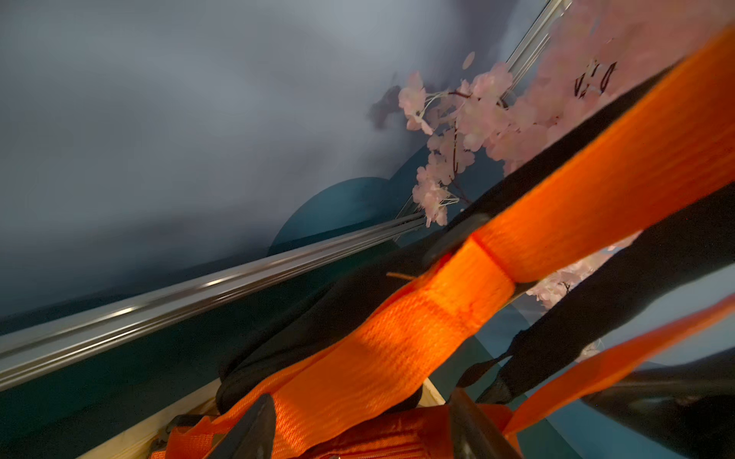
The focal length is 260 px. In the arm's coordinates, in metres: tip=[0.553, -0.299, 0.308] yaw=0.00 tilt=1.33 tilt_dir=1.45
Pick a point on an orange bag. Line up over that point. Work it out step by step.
Orange bag: pixel (437, 313)
Spot straight below the gripper: (306, 437)
Offset right in the image ≈ 0.020 m
Offset up in the image ≈ 0.023 m
Image right, in the arm's axes = (cos(yaw), sin(yaw)) = (cos(0.00), sin(0.00)) = (1.000, 0.000)
Image up, in the arm's axes = (-sin(yaw), cos(yaw)) = (0.000, 1.000)
Move = offset right × image right + offset up × image up = 0.020 × (1.000, 0.000) + 0.023 × (0.000, 1.000) = (0.020, 0.023) m
New position = tip + move = (0.553, -0.299) + (0.020, 0.023) = (0.573, -0.276) m
Distance to move = √(0.020² + 0.023²) = 0.030 m
Lined up before moving (within 0.02 m)? 0.030 ≥ 0.02, so no
